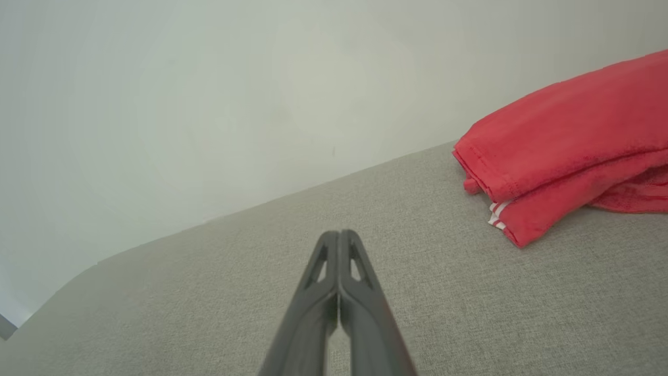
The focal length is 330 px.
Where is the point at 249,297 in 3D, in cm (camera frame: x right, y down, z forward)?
(-8.1, 10.4, 29.9)

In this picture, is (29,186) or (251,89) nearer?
(251,89)

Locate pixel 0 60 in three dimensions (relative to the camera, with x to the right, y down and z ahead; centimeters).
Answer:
(-66.4, -25.3, 67.7)

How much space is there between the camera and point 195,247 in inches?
18.02

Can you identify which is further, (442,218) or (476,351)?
(442,218)

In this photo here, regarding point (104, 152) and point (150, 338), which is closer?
point (150, 338)

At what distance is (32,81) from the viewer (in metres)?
0.687

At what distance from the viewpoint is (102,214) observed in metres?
0.800

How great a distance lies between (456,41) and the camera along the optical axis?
0.551 metres

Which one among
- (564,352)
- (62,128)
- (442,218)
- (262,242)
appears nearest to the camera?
(564,352)

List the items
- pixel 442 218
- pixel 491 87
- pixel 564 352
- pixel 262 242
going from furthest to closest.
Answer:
pixel 491 87, pixel 262 242, pixel 442 218, pixel 564 352

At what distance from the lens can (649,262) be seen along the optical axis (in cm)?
18.2

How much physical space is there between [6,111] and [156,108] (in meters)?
0.359

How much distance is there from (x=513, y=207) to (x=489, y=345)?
10.8 centimetres

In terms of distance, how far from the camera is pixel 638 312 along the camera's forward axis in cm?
15.9

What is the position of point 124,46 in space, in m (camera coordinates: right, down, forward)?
(-0.379, -0.254, 0.633)

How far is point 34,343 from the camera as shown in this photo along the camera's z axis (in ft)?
1.358

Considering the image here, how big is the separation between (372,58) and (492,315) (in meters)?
0.491

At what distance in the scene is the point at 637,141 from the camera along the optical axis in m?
0.213

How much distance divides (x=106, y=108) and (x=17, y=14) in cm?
21.3

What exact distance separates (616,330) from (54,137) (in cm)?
97.0

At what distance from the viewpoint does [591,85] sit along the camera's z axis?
26.8cm

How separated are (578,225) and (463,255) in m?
0.084
